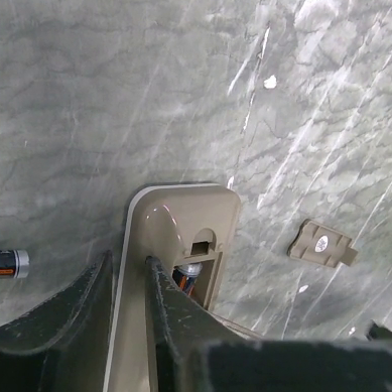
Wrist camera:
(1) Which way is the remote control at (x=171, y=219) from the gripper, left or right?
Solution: Right.
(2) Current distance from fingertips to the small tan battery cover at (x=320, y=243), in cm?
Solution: 14.1 cm.
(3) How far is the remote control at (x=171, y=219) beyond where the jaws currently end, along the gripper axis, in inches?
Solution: 0.6 in.
